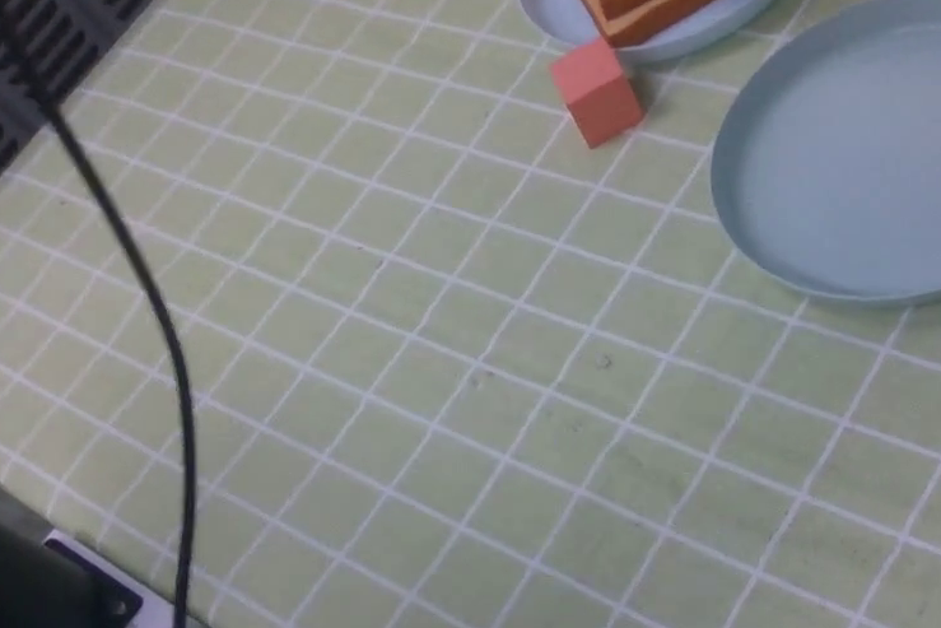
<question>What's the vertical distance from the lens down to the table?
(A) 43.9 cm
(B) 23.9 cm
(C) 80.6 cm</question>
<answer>A</answer>
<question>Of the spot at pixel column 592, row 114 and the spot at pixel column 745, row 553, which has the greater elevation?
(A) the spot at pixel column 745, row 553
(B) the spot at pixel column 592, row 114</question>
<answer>B</answer>
